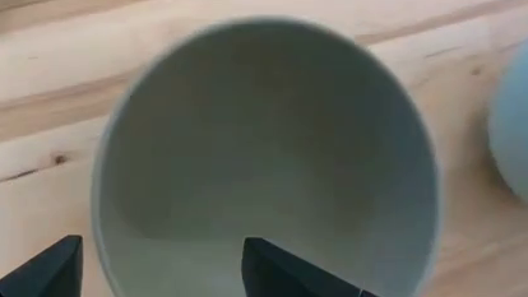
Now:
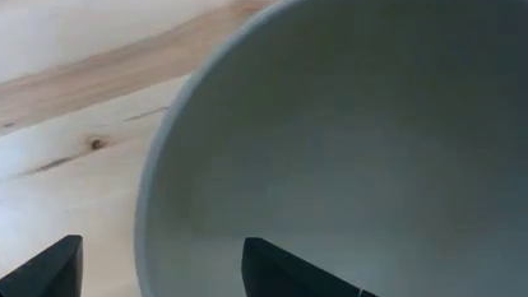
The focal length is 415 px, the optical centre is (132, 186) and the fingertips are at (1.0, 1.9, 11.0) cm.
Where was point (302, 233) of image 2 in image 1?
[222, 233]
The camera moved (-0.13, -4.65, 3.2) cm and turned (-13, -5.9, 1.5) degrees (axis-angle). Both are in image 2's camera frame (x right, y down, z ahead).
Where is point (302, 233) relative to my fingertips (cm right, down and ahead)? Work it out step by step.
Match in image 1: (222, 233)
Lens distortion: small
Corrected for the turn = (222, 233) rotated by (13, 5.9, -1.5) degrees = (268, 135)
Disparity in y = 135 - 233 = -98 px
Pixels from centre = 135 - 186 = -51 px
Depth = (focal length * move down - pixels from centre * move ahead) / disparity = (415 * (-4.65) - (-51) * 3.2) / (-98) = (-1929.75 - (-163.2)) / (-98) = -1766.55 / (-98) = 18.0 cm
Right of the camera = (x - centre x) * depth / focal length = (302 - 132) * 18.0 / 415 = 7.4 cm
Down from the camera = (y - centre y) * depth / focal length = (233 - 186) * 18.0 / 415 = 2.0 cm
From the fingertips = (right, down, depth) - fingertips = (7.4, 2.0, 18.0) - (1.0, 1.9, 11.0) = (6.4, 0.1, 7.0) cm
Would closing now pinch that exact spot? no
